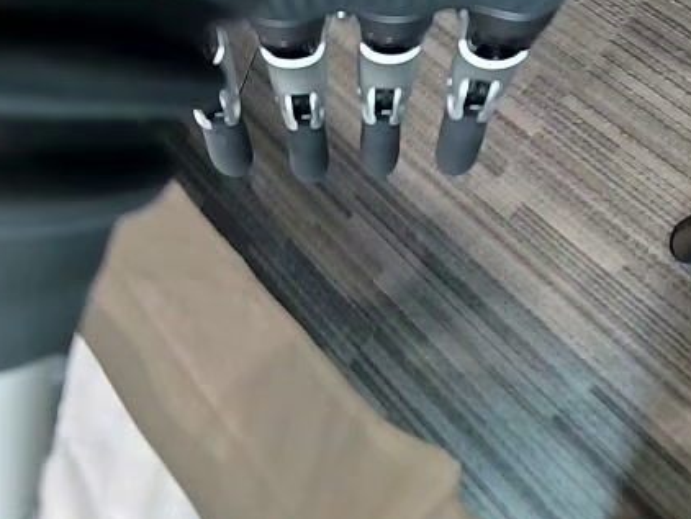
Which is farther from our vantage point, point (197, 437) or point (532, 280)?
point (532, 280)

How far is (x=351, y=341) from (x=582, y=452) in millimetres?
359

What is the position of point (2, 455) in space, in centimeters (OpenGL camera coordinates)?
(-4.5, -2.6, -6.7)

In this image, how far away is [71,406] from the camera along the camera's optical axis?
31.4cm

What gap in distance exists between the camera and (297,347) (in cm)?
42.8

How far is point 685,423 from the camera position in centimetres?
65.0

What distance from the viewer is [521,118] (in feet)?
2.210

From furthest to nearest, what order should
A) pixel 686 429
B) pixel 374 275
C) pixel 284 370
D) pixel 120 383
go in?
pixel 374 275
pixel 686 429
pixel 284 370
pixel 120 383

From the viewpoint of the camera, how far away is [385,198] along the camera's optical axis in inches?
30.74

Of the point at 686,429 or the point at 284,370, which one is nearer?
the point at 284,370

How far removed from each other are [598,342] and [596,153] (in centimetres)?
23.9

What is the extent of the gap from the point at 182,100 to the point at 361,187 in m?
0.744

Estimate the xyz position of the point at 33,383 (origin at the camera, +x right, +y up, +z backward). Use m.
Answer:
(-0.040, -0.016, -0.066)

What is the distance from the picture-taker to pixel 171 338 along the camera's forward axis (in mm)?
388

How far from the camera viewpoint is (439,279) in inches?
29.99

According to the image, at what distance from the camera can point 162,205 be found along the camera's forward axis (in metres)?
0.449

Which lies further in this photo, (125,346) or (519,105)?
(519,105)

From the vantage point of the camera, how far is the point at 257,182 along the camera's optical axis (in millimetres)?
891

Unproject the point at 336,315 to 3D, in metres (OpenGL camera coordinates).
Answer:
(-0.016, -0.093, -0.858)

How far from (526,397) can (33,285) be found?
29.73 inches

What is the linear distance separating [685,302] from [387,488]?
1.503 feet

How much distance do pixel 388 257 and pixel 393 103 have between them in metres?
0.647

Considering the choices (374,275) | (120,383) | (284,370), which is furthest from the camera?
(374,275)
